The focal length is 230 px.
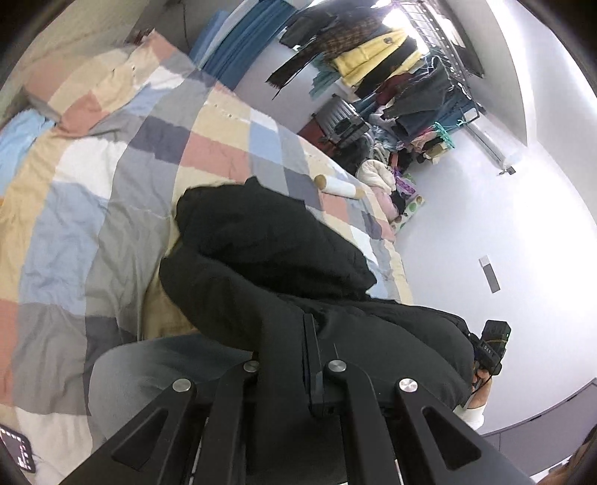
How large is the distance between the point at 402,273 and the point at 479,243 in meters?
1.187

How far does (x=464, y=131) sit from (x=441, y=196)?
952mm

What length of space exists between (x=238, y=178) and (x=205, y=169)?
0.374ft

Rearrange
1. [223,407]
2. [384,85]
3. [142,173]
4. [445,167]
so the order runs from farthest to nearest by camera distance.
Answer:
1. [445,167]
2. [384,85]
3. [142,173]
4. [223,407]

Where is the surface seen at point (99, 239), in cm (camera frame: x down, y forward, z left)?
(-3.9, 30.2, 35.5)

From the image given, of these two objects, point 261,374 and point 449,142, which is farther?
point 449,142

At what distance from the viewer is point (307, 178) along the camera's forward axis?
0.959 m

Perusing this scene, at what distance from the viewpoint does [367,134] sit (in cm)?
212.8

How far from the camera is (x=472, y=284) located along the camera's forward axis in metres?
1.641

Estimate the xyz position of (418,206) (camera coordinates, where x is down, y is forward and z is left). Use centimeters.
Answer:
(-59.0, 218.8, -133.1)

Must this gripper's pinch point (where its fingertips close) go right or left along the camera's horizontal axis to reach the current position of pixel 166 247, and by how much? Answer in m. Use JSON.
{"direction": "left", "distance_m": 0.251}

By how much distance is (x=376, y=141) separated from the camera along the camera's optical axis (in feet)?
7.163

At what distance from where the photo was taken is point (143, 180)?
0.410 meters

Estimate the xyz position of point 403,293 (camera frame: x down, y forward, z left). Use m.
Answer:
(0.175, 1.152, -0.588)

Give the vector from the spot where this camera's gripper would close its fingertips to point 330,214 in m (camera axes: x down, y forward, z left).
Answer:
(-0.234, 0.830, -0.151)

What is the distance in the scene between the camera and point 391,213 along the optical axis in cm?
220.1

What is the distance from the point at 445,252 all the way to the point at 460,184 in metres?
0.773

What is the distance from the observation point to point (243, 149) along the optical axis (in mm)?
761

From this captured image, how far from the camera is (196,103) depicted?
0.679 m

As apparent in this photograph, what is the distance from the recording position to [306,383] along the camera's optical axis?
82 mm

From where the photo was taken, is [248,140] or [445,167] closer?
[248,140]

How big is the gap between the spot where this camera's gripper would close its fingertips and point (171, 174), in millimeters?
536

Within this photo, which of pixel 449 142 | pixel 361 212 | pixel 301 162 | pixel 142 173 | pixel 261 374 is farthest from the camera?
pixel 449 142

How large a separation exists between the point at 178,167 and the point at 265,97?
7.359ft

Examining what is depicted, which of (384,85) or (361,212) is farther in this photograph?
(384,85)

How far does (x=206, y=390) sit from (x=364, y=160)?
2.535 metres

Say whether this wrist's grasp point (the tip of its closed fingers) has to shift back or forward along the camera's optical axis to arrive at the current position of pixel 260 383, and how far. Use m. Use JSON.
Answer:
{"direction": "back", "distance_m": 0.051}
